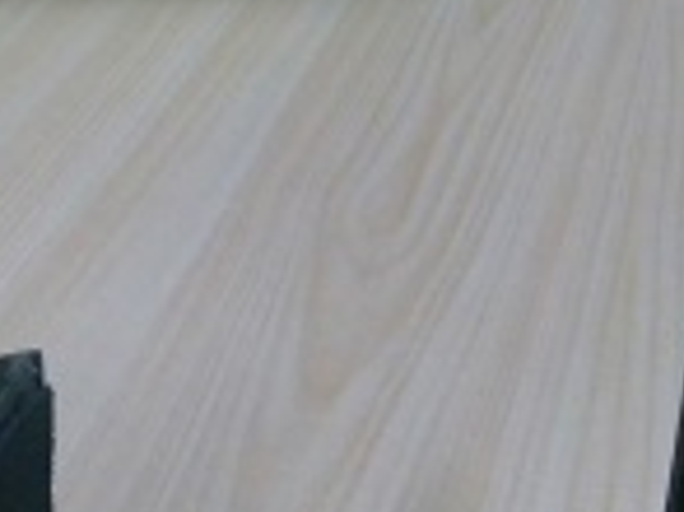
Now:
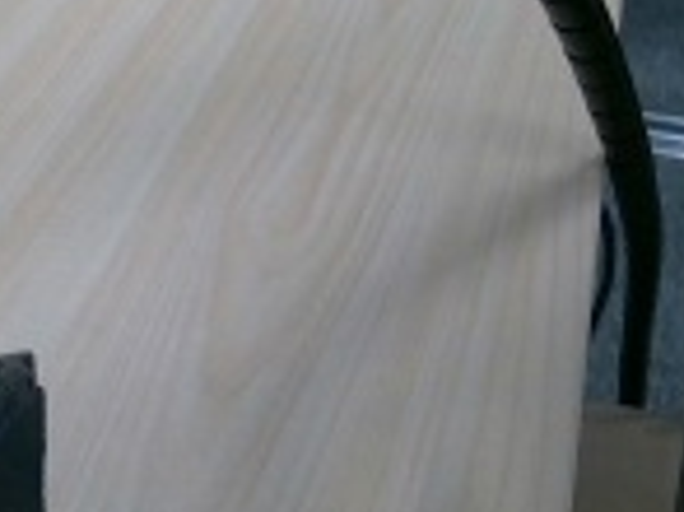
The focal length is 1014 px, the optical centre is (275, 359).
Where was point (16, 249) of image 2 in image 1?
[108, 224]
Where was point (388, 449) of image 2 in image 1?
[490, 460]
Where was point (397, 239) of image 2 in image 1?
[496, 248]
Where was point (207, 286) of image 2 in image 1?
[303, 279]
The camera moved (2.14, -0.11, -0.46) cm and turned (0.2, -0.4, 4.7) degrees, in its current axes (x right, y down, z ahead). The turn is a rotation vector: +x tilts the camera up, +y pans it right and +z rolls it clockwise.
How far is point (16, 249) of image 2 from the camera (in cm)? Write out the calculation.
In image 1: (108, 224)
Lens distortion: small
With the camera's turn undone = (108, 224) rotated by (-0.2, 0.4, -4.7) degrees = (105, 242)
Disparity in x = 105 - 16 = 89 px
Pixels from centre = 105 - 275 = -170 px
Depth = (focal length * move right - pixels from centre * move ahead) / disparity = (1014 * 2.14 - (-170) * (-0.46)) / 89 = (2169.96 - 78.2) / 89 = 2091.76 / 89 = 23.5 cm
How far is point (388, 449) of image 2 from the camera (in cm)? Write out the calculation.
In image 1: (490, 460)
Lens distortion: small
With the camera's turn undone = (490, 460) rotated by (-0.2, 0.4, -4.7) degrees = (505, 445)
Disparity in x = 505 - 388 = 117 px
Pixels from centre = 505 - 275 = 230 px
Depth = (focal length * move right - pixels from centre * move ahead) / disparity = (1014 * 2.14 - 230 * (-0.46)) / 117 = (2169.96 - (-105.8)) / 117 = 2275.76 / 117 = 19.5 cm
